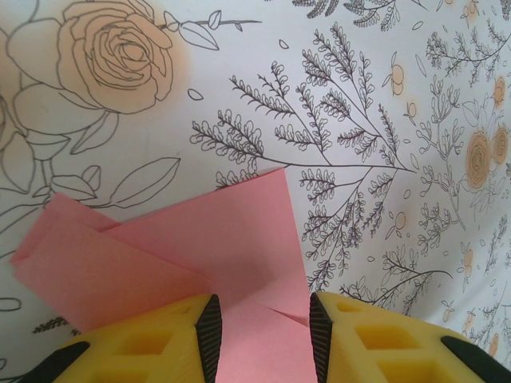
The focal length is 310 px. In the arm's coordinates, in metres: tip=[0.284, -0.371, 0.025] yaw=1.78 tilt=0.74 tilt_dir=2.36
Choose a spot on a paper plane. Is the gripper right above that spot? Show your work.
Paper plane: at (224, 231)
Going straight down, the gripper lands at: (246, 295)
Gap right in the picture ~ -0.008 m
Gap up in the picture ~ 0.022 m
Picture right, in the arm's axes = (cos(yaw), sin(yaw)) = (cos(1.78), sin(1.78)) = (-0.208, 0.978)
Picture up, in the arm's axes = (-sin(yaw), cos(yaw)) = (-0.978, -0.208)
Move = gap right * picture right + gap up * picture up = -0.008 * (-0.208, 0.978) + 0.022 * (-0.978, -0.208) = (-0.020, -0.012) m
Target = tip + move = (0.284, -0.371) + (-0.020, -0.012) = (0.264, -0.383) m
Length of the move = sqrt((-0.020)**2 + (-0.012)**2) = 0.023 m
Lined up (within 0.02 m)? 0.023 >= 0.02, so no
